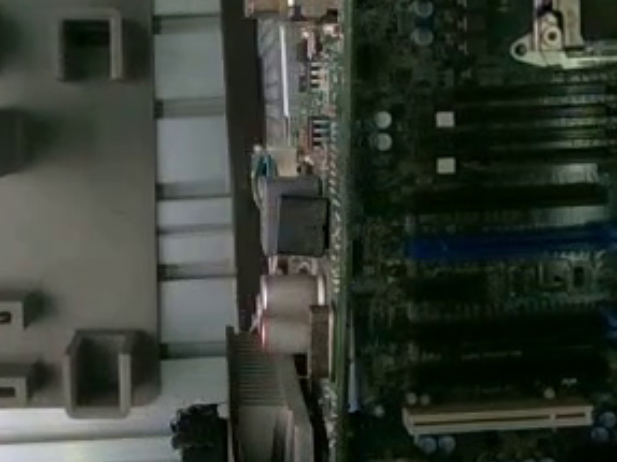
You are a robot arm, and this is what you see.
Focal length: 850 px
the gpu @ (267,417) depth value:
14 cm
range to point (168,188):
41 cm
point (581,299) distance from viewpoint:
42 cm
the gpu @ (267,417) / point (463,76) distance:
28 cm
